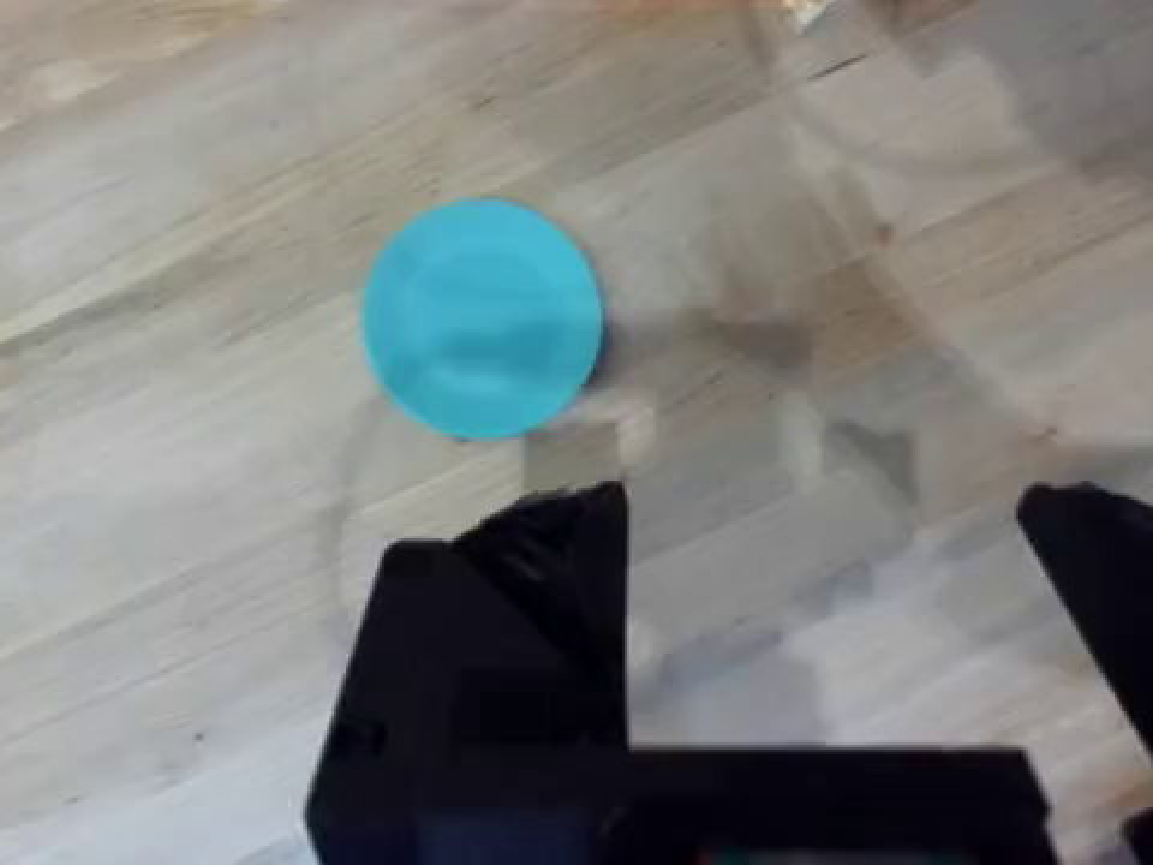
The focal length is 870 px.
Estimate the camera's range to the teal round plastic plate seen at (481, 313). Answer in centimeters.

42.3 cm.

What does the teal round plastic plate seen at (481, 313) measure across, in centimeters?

11.6 cm.

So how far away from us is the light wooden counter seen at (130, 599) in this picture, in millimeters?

424 mm.

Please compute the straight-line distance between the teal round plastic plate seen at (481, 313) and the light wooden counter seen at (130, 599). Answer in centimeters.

21.9 cm.

